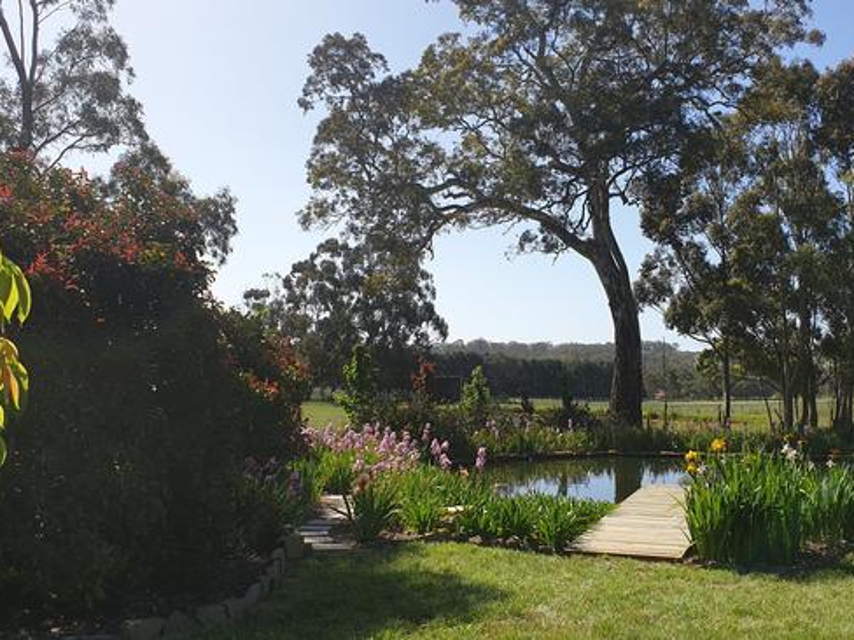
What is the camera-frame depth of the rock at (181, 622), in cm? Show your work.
Opposite edges: (166, 624), (198, 624)
Real span parallel to the image plane ≈ 18.7 cm
Apparent span = 198 - 166 = 32 px
Focal length ≈ 880 px
Distance = focal length · real span / apparent span = 880 · 18.7 / 32 = 514.2 cm
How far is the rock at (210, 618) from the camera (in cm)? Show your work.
Opposite edges: (197, 620), (228, 610)
Real span parallel to the image plane ≈ 19.6 cm
Apparent span = √((228 - 197)² + (620 - 610)²) = 33 px
Distance = focal length · real span / apparent span = 880 · 19.6 / 33 = 522.7 cm
